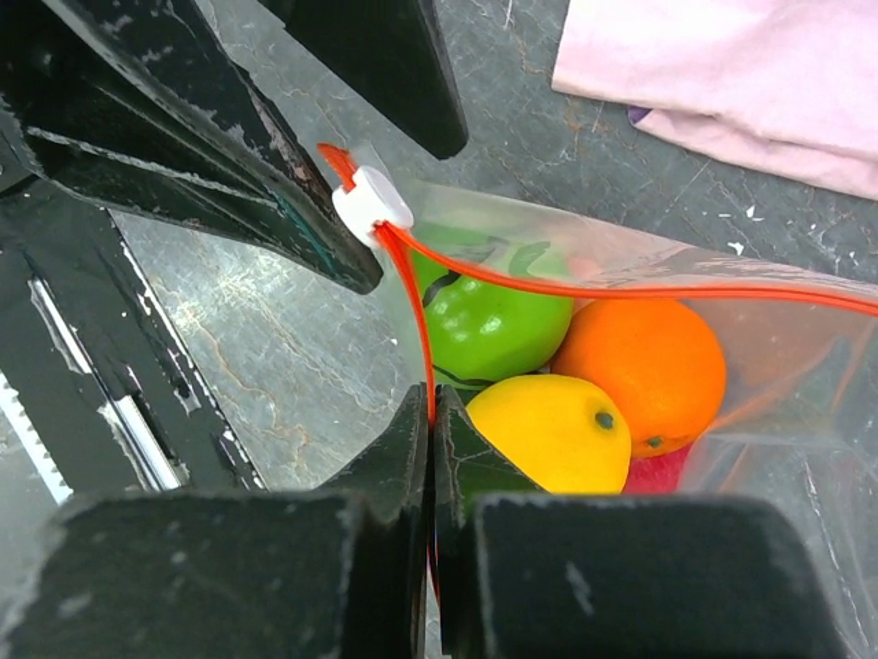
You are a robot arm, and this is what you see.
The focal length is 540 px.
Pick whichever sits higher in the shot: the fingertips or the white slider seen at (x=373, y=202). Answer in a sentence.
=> The white slider seen at (x=373, y=202) is higher in the shot.
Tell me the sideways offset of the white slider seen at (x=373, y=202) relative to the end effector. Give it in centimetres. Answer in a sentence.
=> The side offset from the fingertips to the white slider seen at (x=373, y=202) works out to 1.2 centimetres left.
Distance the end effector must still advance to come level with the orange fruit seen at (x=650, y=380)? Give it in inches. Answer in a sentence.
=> Looking down the gripper's axis, the fingertips are behind the orange fruit seen at (x=650, y=380) by 1.7 inches.
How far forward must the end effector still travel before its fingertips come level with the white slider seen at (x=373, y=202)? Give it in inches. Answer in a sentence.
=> The white slider seen at (x=373, y=202) lies ahead of the gripper tips, along the gripper axis, by 0.5 inches.
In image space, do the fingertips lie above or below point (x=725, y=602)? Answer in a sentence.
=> In the 2D image, the fingertips are above point (x=725, y=602).
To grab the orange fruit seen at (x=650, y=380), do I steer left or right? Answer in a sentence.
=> Relative to the end effector, the orange fruit seen at (x=650, y=380) falls on the right.
